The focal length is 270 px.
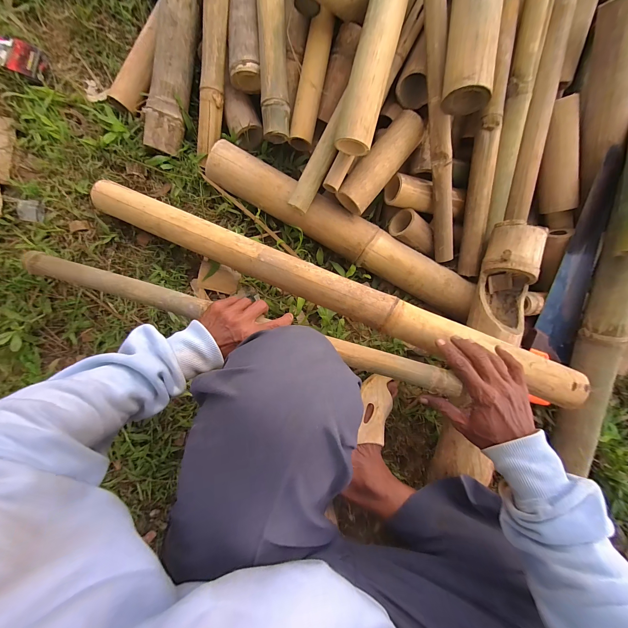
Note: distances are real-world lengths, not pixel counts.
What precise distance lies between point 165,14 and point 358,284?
58.2cm

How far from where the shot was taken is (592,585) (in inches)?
10.21

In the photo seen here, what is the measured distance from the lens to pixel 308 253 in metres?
0.605

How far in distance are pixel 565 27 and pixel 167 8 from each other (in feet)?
2.214

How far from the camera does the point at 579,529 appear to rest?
0.896 feet

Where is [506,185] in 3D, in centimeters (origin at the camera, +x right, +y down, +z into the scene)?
(38.2, -25.5, 54.1)

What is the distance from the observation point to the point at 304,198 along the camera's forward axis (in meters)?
0.498

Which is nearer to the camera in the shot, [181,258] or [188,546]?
[188,546]

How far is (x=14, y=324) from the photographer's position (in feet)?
1.583

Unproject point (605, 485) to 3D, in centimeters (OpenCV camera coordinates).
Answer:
(62.9, 37.0, 59.0)

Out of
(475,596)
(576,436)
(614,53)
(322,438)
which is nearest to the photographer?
(322,438)

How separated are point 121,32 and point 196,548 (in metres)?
0.906

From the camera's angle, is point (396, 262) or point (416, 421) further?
point (416, 421)

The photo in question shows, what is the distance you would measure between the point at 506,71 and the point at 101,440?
80.6cm

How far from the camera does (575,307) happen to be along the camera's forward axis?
561 mm

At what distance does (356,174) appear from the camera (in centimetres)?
50.6

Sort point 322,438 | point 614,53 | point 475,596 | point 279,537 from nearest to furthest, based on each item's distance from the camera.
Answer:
1. point 322,438
2. point 279,537
3. point 475,596
4. point 614,53

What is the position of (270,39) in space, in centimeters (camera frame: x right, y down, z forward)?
(-7.3, -46.2, 46.0)

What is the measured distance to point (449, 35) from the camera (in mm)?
420

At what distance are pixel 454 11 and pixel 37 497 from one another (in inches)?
29.74

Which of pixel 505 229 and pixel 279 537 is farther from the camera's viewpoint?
pixel 505 229

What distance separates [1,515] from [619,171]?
92.4 cm

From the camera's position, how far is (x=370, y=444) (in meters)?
0.492
